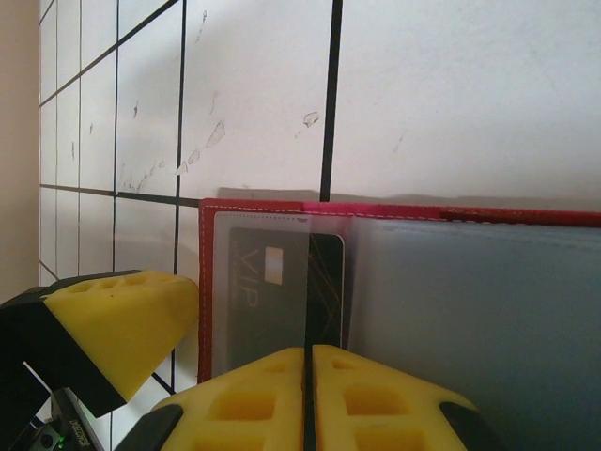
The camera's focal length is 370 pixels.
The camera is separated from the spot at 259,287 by 12 centimetres.
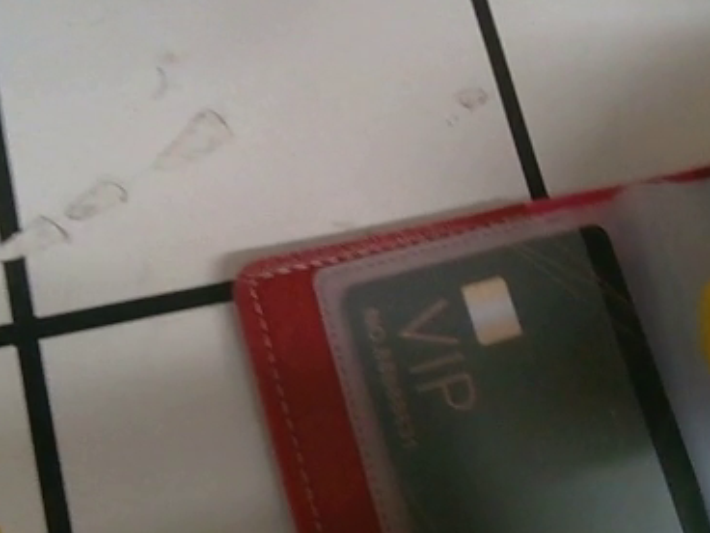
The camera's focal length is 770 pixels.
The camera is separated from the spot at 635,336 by 15 centimetres.
